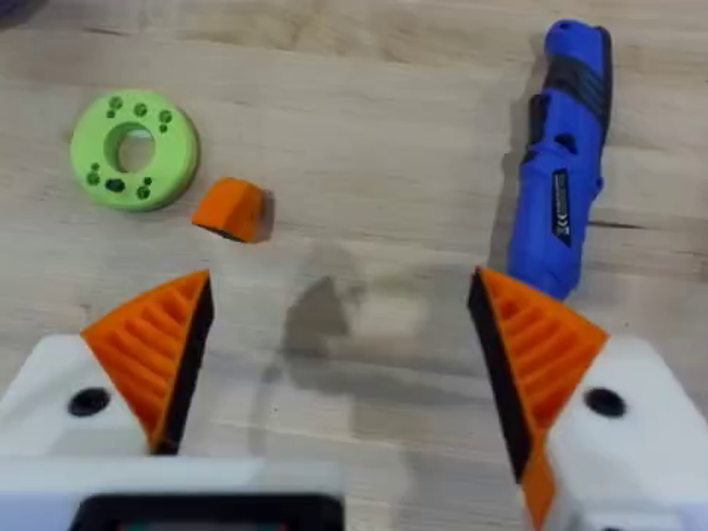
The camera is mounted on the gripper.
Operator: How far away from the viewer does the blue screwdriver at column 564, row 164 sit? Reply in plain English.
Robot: The camera depth at the blue screwdriver at column 564, row 164 is 358 mm.
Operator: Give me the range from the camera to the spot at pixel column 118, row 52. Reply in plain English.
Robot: The image puts the spot at pixel column 118, row 52 at a depth of 408 mm.
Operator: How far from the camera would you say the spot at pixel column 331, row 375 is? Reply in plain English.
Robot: From the lens, the spot at pixel column 331, row 375 is about 393 mm away.
